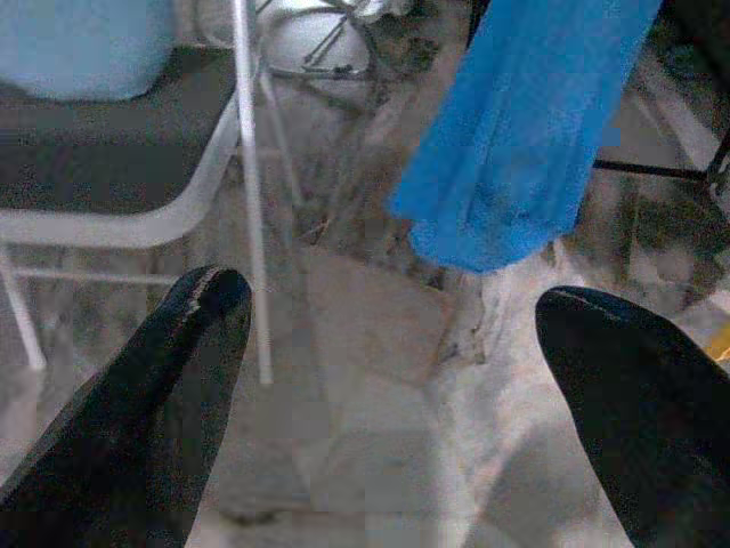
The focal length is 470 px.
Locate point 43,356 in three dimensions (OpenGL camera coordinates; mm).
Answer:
(-552, -141, -783)

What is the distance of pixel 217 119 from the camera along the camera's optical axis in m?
0.529

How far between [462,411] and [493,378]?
8.1 centimetres

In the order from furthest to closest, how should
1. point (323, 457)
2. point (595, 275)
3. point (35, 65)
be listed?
point (595, 275) → point (323, 457) → point (35, 65)

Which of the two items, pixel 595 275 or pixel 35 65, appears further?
pixel 595 275

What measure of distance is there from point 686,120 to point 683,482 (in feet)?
4.552

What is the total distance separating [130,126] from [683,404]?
579mm

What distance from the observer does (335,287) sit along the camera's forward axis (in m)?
0.879

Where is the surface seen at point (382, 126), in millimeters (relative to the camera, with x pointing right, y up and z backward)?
(35, 365, -1143)

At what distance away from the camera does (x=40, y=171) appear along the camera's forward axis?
47.4 centimetres

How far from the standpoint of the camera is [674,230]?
95.5 cm

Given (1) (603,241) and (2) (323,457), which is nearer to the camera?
(2) (323,457)

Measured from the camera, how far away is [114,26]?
0.490 metres

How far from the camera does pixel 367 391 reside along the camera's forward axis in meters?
0.774

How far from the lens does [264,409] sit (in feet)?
2.479

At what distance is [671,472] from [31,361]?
944mm

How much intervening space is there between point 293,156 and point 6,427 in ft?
2.427

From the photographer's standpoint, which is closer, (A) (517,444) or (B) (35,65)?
(B) (35,65)

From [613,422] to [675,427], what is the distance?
14mm

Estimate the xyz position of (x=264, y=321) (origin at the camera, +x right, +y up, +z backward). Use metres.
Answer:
(-0.161, -0.073, -0.715)

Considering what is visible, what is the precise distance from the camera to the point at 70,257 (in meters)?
0.907

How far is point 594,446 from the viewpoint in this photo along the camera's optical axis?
8.2cm

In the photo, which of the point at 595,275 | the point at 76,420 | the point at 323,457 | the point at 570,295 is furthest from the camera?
the point at 595,275
